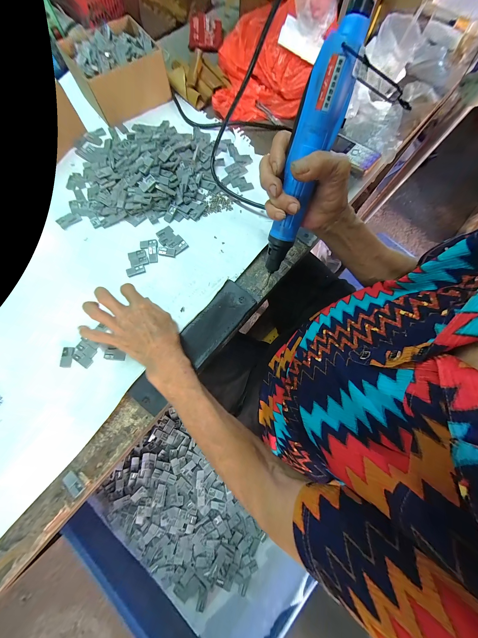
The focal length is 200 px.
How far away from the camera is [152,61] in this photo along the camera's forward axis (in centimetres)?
38.2

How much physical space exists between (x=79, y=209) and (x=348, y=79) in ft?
1.375

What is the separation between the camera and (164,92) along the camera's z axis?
0.430 metres

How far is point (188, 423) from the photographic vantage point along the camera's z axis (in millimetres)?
230

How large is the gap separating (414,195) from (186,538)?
1.896m

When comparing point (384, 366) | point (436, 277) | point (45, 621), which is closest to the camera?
point (384, 366)

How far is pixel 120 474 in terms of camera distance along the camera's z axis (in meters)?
0.394

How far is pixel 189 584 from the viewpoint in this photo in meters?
0.359

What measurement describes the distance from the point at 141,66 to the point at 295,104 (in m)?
0.308

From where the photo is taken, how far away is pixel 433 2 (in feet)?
1.840

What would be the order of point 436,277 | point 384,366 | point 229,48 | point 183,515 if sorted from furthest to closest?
point 229,48, point 183,515, point 436,277, point 384,366

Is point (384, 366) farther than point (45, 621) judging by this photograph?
No

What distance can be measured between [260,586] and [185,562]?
14.2 cm

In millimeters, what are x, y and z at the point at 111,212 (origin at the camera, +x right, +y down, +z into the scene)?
(-222, -185, 353)

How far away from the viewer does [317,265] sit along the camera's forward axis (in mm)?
426

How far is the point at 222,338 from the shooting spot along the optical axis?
11.59 inches

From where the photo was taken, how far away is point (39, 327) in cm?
30.7

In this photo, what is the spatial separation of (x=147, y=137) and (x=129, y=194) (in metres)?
0.136

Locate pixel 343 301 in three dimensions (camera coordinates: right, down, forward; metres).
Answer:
(0.155, -0.026, 0.302)

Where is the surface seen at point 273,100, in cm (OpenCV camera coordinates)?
(7.8, -49.1, 45.8)

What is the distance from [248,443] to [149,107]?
654 mm

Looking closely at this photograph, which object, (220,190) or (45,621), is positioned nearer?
(220,190)
